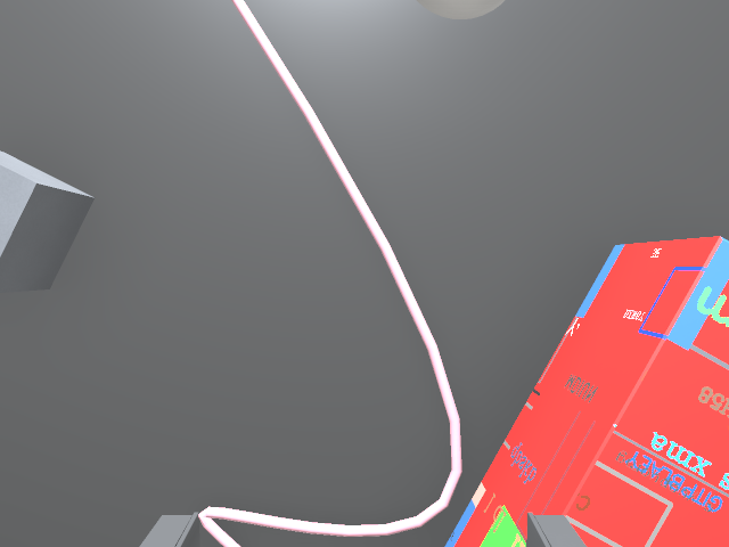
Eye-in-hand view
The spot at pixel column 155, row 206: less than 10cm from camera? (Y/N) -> N
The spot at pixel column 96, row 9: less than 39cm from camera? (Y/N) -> Y
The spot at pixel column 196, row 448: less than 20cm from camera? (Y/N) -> N
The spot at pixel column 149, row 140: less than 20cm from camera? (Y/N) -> N
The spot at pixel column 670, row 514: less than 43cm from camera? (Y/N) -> Y
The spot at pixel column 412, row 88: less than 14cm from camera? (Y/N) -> N
